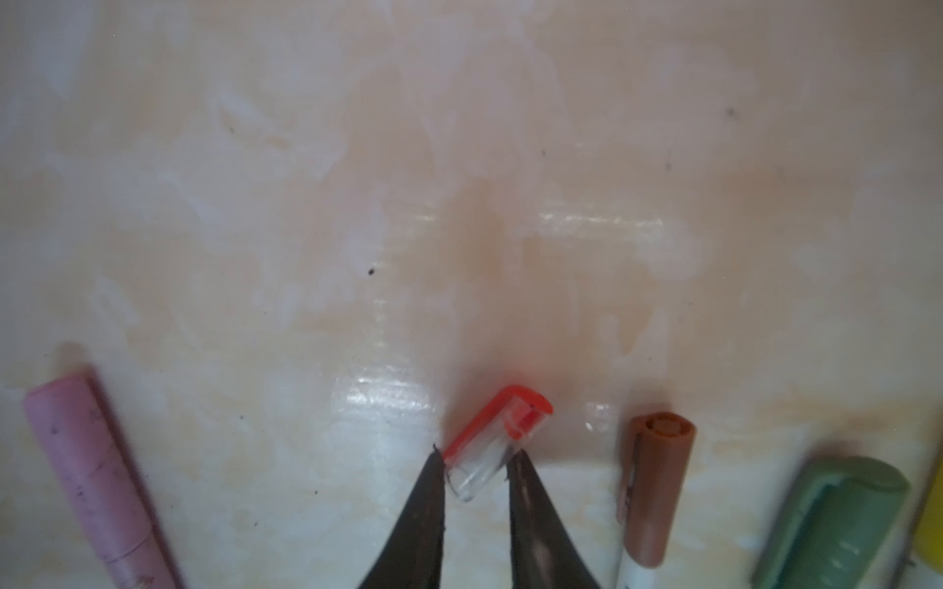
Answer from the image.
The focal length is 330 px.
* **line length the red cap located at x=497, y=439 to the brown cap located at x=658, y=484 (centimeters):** 4.3
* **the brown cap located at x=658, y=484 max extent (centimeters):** 4.2
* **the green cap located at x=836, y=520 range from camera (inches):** 3.4
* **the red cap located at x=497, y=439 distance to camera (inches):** 3.5
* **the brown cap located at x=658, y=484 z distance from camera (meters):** 0.086
